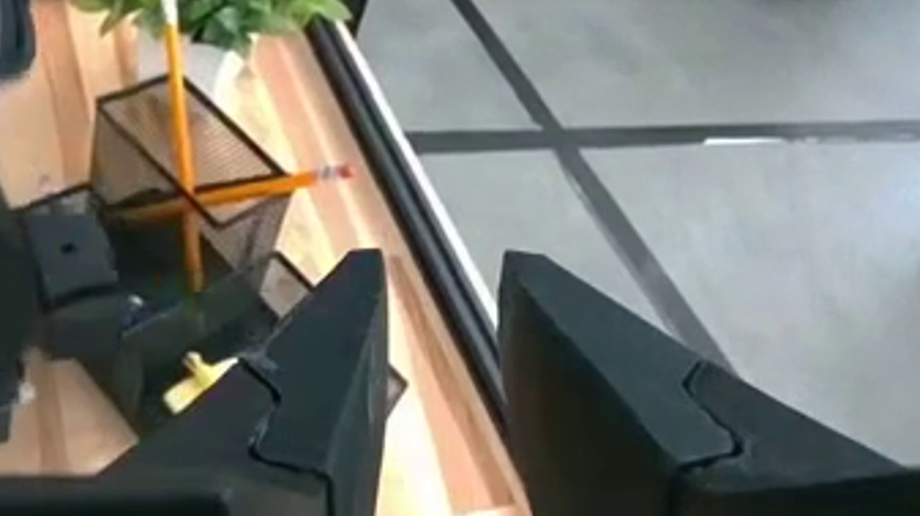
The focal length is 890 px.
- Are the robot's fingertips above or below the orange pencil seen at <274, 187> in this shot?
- below
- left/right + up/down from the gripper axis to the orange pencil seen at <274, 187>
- 2.4 inches to the left, 4.7 inches down
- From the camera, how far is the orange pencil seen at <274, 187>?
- 17.4 inches
